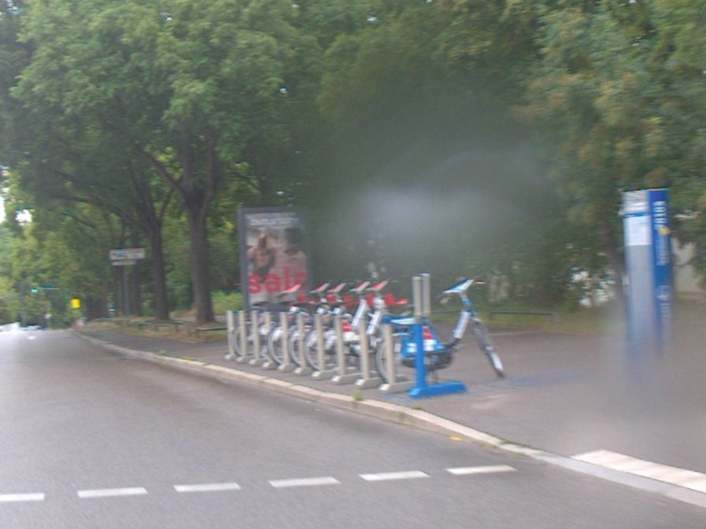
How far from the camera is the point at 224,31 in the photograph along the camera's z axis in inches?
942

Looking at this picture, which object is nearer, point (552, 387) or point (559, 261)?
point (552, 387)

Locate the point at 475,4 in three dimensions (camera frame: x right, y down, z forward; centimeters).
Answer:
(222, -452, 2327)

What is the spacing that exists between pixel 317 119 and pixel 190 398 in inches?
442

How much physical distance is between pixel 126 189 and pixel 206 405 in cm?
2666

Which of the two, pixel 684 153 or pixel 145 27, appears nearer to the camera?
pixel 684 153

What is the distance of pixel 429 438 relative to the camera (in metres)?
11.2

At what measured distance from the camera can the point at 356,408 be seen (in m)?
13.7

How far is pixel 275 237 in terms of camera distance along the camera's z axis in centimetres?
2504

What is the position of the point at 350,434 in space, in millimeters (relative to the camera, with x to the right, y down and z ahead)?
(-25, 1477, 11602)

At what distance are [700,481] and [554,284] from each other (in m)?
17.3

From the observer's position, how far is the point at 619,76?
57.1 ft

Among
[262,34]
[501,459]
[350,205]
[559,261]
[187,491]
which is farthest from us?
[350,205]

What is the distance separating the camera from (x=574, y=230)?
2285 centimetres

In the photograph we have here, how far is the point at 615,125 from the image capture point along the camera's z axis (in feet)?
56.6

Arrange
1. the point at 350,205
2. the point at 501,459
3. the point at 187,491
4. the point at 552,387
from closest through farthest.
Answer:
the point at 187,491 < the point at 501,459 < the point at 552,387 < the point at 350,205

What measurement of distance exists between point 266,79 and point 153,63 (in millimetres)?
2281

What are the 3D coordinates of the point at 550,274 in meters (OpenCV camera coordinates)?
(3.59, 0.17, 23.44)

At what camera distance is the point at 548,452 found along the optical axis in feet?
33.0

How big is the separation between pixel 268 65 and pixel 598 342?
936cm

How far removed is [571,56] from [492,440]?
352 inches

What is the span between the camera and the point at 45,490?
899 cm
